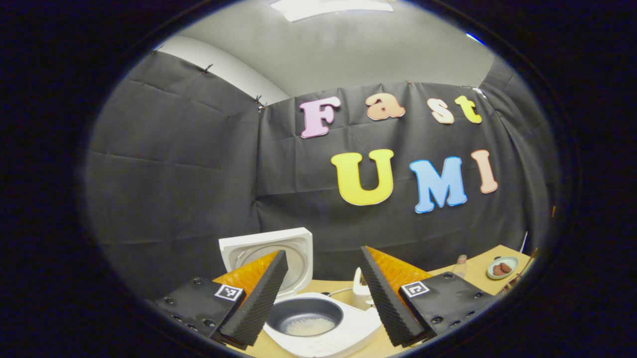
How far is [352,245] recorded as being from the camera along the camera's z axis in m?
0.806

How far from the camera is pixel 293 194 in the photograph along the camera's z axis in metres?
0.952

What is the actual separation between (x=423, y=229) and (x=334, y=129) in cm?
87.5

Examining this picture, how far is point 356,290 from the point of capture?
397mm

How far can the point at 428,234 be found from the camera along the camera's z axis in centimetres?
69.2

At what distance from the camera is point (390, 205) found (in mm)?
787

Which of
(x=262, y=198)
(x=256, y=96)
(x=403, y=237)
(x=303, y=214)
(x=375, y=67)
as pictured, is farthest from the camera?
(x=375, y=67)

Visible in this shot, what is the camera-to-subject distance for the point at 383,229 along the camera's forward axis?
30.55 inches

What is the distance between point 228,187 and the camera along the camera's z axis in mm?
840

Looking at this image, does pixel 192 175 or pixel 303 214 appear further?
pixel 303 214

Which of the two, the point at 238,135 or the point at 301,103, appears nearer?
the point at 238,135

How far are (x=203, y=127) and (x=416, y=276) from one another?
1059 millimetres

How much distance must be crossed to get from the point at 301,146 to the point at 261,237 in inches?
31.10

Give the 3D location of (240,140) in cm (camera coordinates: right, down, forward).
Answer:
(-56.3, -32.3, 97.5)

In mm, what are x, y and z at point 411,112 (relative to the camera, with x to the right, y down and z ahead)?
(586, -504, 817)

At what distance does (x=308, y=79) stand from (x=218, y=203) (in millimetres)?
2638

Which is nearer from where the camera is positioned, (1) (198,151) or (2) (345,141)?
(1) (198,151)

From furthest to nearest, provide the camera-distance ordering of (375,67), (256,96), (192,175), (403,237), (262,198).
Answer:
(375,67) > (256,96) > (262,198) > (403,237) > (192,175)

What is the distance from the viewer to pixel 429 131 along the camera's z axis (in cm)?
77.0

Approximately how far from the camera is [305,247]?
41.9 centimetres

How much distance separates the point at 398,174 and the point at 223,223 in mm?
1029

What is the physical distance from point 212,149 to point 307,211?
27.87 inches

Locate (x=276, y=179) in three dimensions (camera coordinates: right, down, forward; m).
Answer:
(-0.287, -0.014, 1.014)
